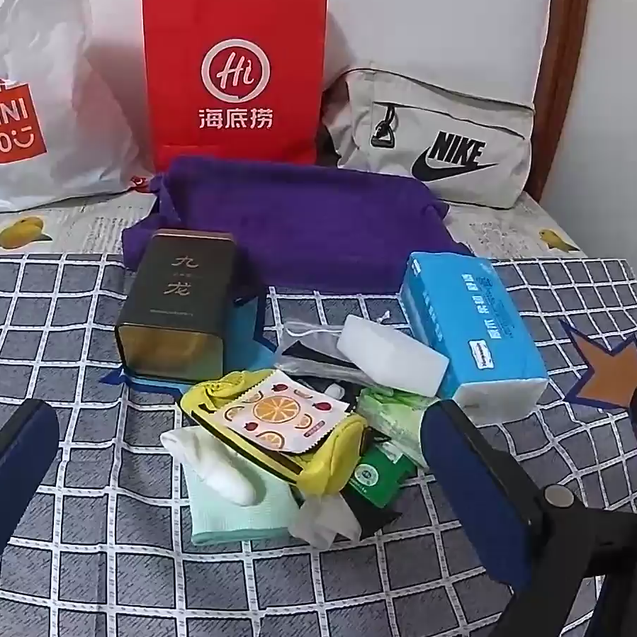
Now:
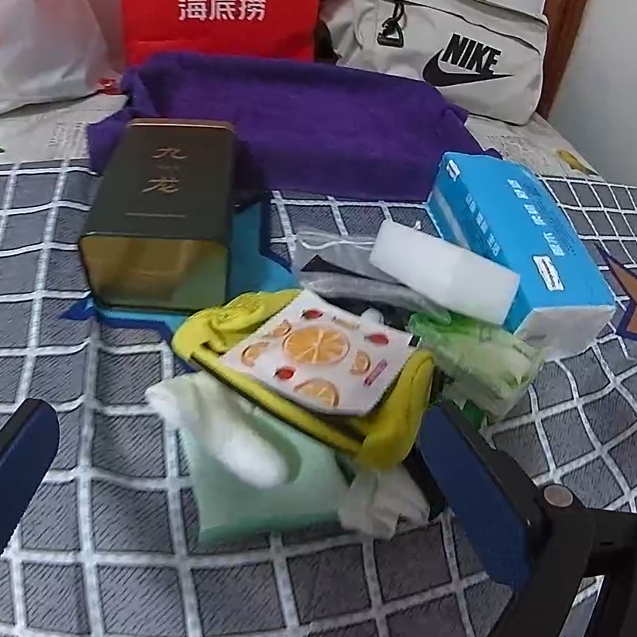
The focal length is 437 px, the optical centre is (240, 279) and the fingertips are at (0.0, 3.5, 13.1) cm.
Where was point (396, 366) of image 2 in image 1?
[330, 425]
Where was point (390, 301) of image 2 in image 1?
[344, 379]
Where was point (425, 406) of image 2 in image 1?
[357, 453]
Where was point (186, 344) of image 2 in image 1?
[188, 405]
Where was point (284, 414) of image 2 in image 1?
[252, 455]
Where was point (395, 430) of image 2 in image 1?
[323, 468]
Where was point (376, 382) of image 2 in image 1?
[313, 435]
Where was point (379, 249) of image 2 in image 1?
[343, 337]
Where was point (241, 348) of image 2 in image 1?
[225, 409]
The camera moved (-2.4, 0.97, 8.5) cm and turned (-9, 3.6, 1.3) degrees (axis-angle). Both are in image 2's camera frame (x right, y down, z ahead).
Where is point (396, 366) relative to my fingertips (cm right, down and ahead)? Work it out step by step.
In image 1: (330, 425)
Lens distortion: small
With the camera's turn undone = (330, 425) rotated by (9, -3.6, -1.3) degrees = (301, 349)
Shift in x = 301 - 396 = -95 px
Pixels from centre = 301 - 240 = 61 px
Depth = (focal length * move right - pixels from centre * move ahead) / shift = (437 * (-2.4) - 61 * 8.5) / (-95) = (-1048.8 - 518.5) / (-95) = -1567.3 / (-95) = 16.5 cm
Right of the camera ~ 6.2 cm
Down from the camera ~ 3.5 cm
From the fingertips = (right, down, depth) - fingertips = (6.2, 3.5, 16.5) - (0.0, 3.5, 13.1) = (6.2, 0.0, 3.4) cm
Between the fingers? no
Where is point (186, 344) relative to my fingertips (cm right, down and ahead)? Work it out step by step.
In image 1: (188, 405)
Lens distortion: small
With the camera's turn undone = (188, 405) rotated by (9, -3.6, -1.3) degrees = (164, 336)
Shift in x = 164 - 186 = -22 px
Pixels from centre = 164 - 240 = -76 px
Depth = (focal length * move right - pixels from centre * move ahead) / shift = (437 * (-2.4) - (-76) * 8.5) / (-22) = (-1048.8 - (-646)) / (-22) = -402.8 / (-22) = 18.3 cm
Right of the camera = (x - centre x) * depth / focal length = (186 - 240) * 18.3 / 437 = -2.3 cm
Down from the camera = (y - centre y) * depth / focal length = (344 - 279) * 18.3 / 437 = 2.7 cm
From the fingertips = (right, down, depth) - fingertips = (-2.3, 2.7, 18.3) - (0.0, 3.5, 13.1) = (-2.3, -0.8, 5.2) cm
Between the fingers? no
